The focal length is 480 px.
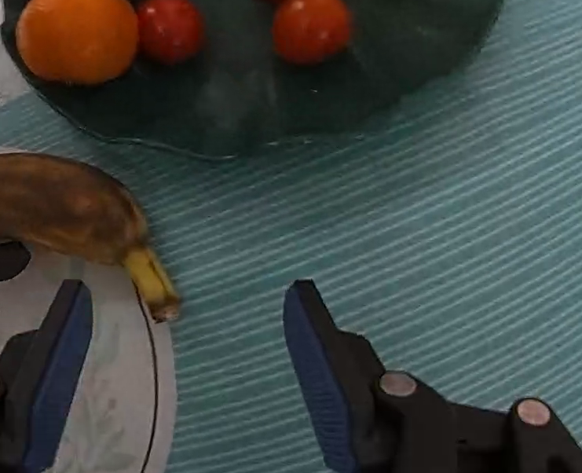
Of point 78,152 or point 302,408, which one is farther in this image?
point 78,152

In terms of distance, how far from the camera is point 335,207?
0.17 m

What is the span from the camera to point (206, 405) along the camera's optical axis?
0.525 feet

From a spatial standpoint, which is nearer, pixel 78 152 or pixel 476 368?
pixel 476 368

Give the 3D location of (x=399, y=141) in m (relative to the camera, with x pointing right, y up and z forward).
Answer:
(0.041, 0.034, 0.174)

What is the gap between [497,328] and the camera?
0.520 feet

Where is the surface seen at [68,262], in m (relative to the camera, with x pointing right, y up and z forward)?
(-0.086, -0.012, 0.173)

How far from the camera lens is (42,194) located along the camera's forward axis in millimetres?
147

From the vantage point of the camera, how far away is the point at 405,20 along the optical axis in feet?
0.55

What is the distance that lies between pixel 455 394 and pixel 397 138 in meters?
0.10

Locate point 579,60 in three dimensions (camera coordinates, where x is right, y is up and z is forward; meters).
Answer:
(0.132, 0.069, 0.175)

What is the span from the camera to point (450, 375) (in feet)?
0.52

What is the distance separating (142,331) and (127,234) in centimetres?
3.7

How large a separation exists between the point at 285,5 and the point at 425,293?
112mm

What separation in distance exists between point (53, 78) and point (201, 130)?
2.33 inches

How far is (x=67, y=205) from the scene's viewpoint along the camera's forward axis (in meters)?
0.15

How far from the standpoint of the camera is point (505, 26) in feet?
0.59

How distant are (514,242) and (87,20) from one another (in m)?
0.17

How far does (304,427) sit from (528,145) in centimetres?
13.1

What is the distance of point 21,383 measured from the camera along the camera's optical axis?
0.08 meters
